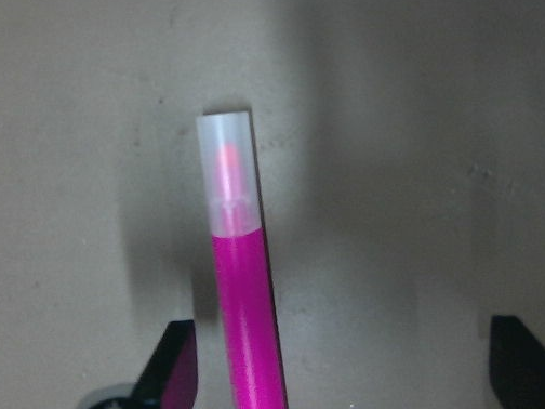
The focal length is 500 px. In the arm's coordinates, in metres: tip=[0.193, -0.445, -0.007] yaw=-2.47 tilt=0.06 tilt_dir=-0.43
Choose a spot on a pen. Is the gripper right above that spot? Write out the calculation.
Pen: at (225, 137)
Going straight down, the gripper lands at: (339, 328)
Gap right in the picture ≈ -0.033 m
Gap up in the picture ≈ 0.062 m
Picture right, in the arm's axes = (cos(yaw), sin(yaw)) = (cos(-2.47), sin(-2.47)) = (-0.783, -0.622)
Picture up, in the arm's axes = (-sin(yaw), cos(yaw)) = (0.622, -0.783)
Move = gap right × picture right + gap up × picture up = -0.033 × (-0.783, -0.622) + 0.062 × (0.622, -0.783) = (0.064, -0.028) m
Goal = tip + move = (0.193, -0.445) + (0.064, -0.028) = (0.257, -0.473) m
Distance to move = √(0.064² + (-0.028)²) = 0.070 m
Lined up (within 0.02 m)? 0.070 ≥ 0.02, so no
